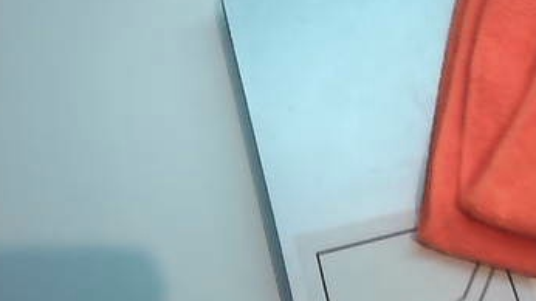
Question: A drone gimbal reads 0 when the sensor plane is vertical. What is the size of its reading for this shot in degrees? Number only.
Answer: 73

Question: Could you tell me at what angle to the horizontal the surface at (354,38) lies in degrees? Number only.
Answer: 0

